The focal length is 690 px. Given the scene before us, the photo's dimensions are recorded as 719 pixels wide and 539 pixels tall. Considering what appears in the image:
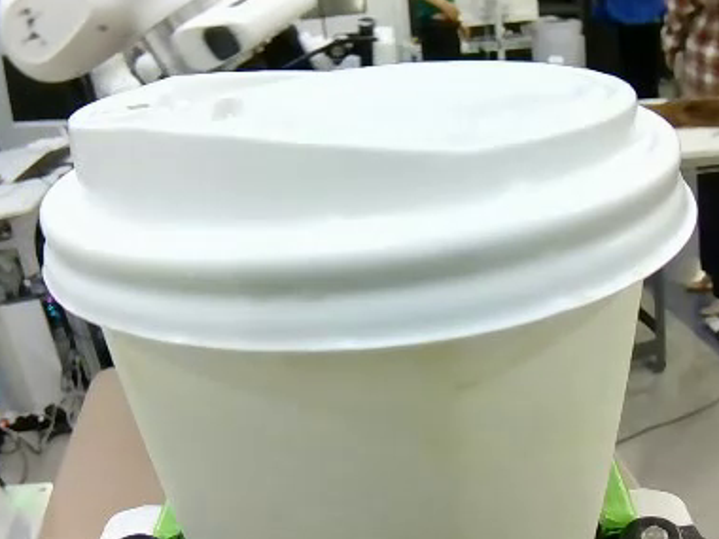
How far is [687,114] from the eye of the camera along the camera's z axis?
1.789 metres

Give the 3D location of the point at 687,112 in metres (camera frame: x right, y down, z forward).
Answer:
(0.943, -0.449, 1.793)

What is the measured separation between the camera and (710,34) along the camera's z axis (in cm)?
211.2

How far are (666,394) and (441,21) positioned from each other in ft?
9.413

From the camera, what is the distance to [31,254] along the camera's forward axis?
7.276 feet

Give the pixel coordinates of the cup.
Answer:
(377, 365)

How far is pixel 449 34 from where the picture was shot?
419.0 centimetres

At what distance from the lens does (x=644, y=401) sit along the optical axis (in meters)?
2.099

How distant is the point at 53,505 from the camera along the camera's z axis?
26.12 inches

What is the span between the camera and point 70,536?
0.621 m

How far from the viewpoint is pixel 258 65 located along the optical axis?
449 millimetres

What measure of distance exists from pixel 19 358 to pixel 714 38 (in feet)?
8.926

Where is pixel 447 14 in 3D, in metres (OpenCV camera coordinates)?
(0.536, -1.554, 3.985)

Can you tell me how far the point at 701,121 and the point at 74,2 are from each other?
5.937 feet

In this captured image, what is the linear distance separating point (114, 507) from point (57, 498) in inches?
3.03
